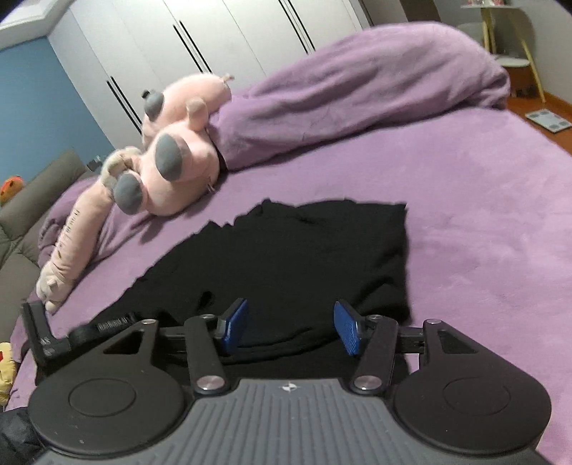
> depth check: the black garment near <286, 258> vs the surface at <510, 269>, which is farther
The black garment near <286, 258>.
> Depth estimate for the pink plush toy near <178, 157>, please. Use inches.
Roughly 19.7 inches.
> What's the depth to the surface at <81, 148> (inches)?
Roughly 67.8 inches.
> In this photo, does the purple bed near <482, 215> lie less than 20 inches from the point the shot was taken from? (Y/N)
Y.
